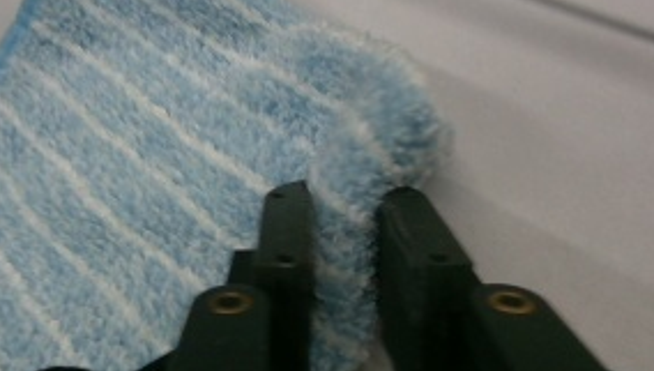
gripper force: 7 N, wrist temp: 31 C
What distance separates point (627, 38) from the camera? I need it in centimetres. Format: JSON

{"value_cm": 13.3}

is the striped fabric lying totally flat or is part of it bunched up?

Part of it is bunched up into a raised fold.

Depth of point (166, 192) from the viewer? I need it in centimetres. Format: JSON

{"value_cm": 12.4}

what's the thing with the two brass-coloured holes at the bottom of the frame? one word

Gripper

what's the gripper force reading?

The gripper force reads 7 N.

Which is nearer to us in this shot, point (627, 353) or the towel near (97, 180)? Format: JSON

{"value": "point (627, 353)"}

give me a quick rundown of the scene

A light blue, fluffy piece of fabric with white stripes fills the left and middle of the view. Two dark jaws come up from the bottom with a fold of the fabric between them. The surface to the right is plain and pale grey.

